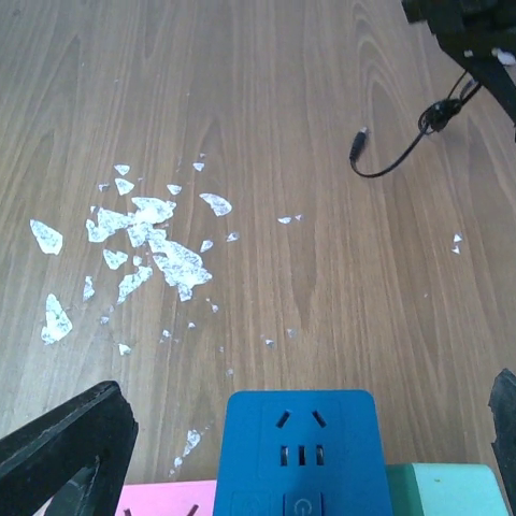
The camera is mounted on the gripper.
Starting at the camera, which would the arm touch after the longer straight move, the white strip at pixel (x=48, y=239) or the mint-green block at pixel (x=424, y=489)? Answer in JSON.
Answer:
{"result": "the white strip"}
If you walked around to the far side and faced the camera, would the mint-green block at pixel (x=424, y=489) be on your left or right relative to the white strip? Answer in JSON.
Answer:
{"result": "left"}
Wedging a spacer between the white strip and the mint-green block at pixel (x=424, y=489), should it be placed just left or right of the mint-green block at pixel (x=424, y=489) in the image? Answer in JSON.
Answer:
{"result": "left"}
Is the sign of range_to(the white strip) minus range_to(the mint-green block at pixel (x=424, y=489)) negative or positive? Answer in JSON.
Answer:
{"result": "positive"}
